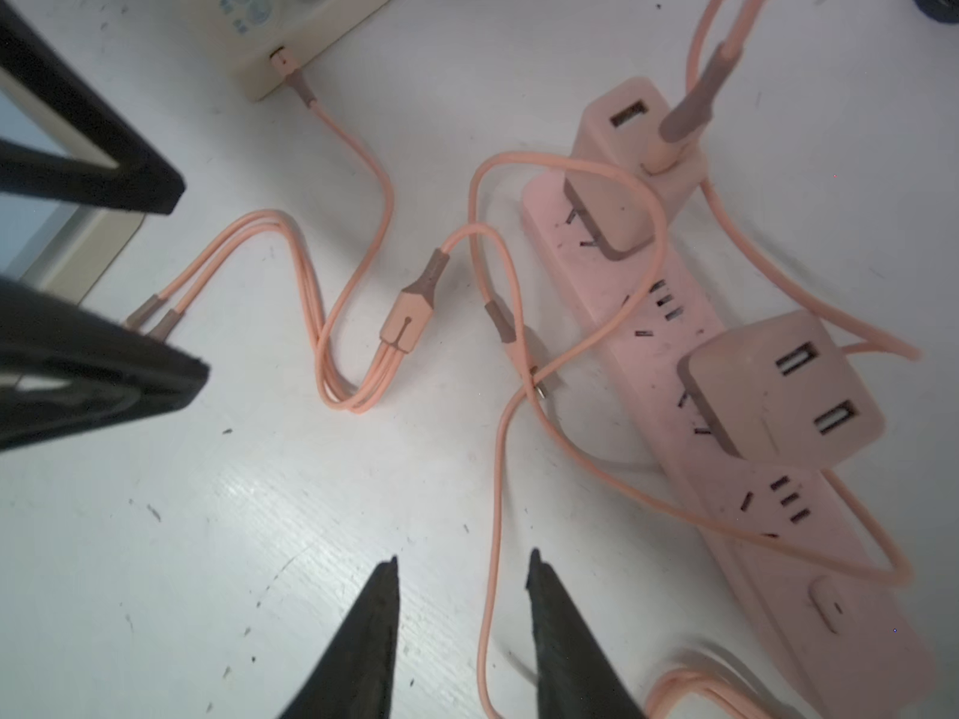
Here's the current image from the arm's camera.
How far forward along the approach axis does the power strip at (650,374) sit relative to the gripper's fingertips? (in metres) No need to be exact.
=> 0.08
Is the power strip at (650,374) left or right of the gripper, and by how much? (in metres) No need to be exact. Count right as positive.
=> +0.08
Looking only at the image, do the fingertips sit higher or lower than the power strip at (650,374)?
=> lower
